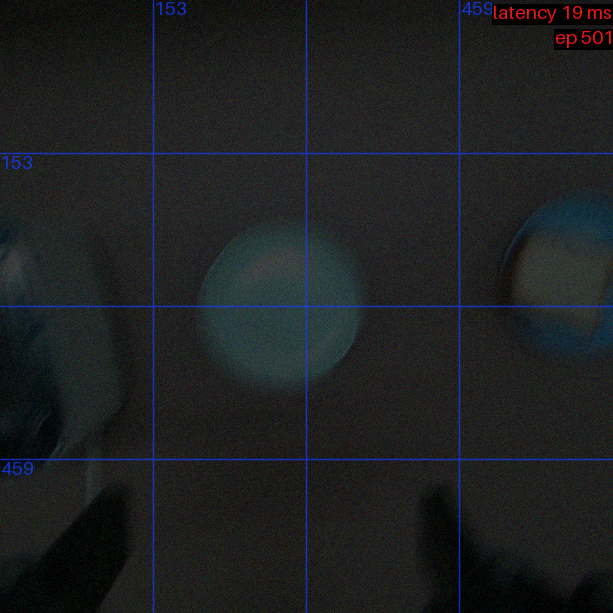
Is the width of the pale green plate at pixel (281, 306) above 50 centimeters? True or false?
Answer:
false
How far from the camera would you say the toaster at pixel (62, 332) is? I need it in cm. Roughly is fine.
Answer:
It's roughly 47 centimeters from the lens.
